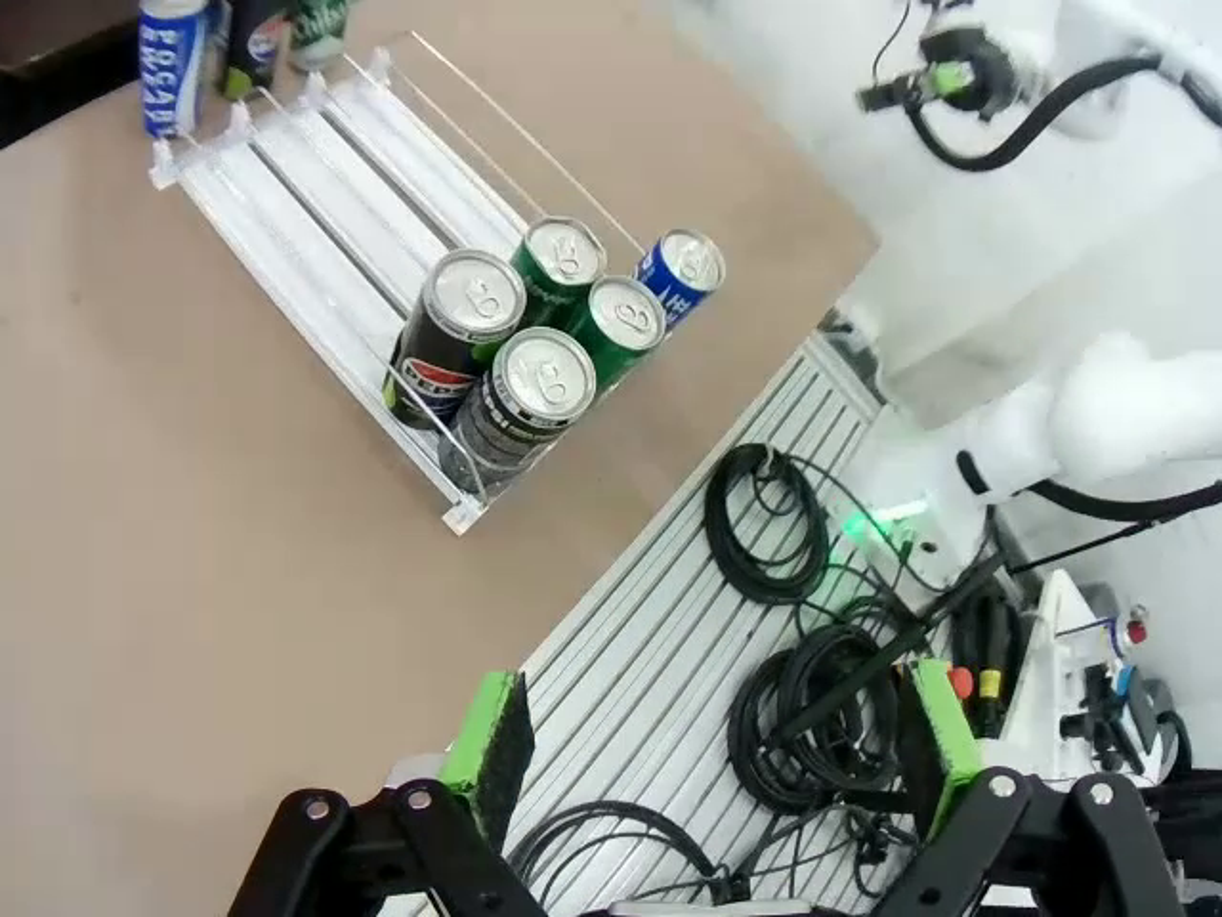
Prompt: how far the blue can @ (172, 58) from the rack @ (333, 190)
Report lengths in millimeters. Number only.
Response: 177

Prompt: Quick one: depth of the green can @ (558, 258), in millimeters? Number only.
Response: 394

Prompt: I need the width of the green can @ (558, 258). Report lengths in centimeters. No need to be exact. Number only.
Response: 5

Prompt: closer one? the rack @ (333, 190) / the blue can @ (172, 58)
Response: blue can

